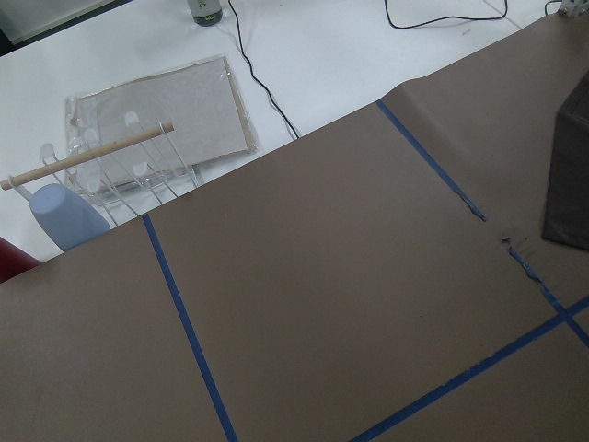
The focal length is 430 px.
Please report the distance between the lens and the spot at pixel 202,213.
62.4 cm

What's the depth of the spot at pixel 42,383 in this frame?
53.3 cm

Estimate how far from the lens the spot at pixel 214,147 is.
79.3 cm

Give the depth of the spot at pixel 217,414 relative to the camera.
49.2 cm

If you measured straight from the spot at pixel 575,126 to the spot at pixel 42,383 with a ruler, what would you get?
80.4 cm

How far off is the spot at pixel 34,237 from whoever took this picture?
73.5 cm

